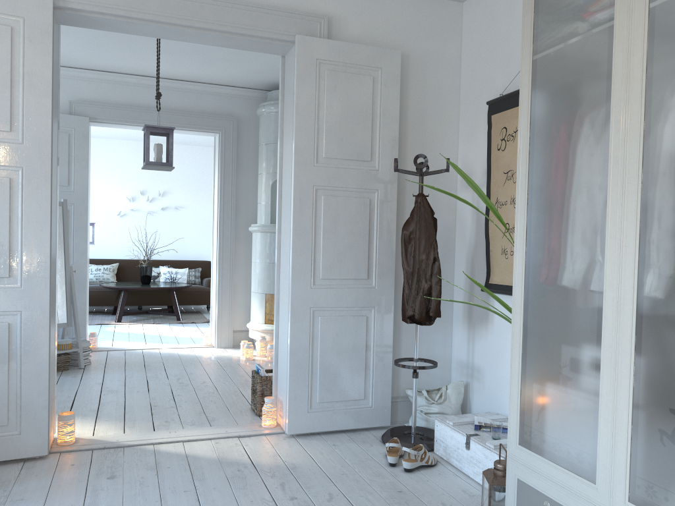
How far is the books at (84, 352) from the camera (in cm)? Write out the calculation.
Opposite edges: (64, 352), (89, 356)
True span ≈ 23.1 cm
Span in pixels = √((89 − 64)² + (356 − 352)²) = 25 px
Focal length ≈ 580 px
Depth = focal length × true span ÷ span in pixels = 580 × 23.1 ÷ 25 = 535.9 cm
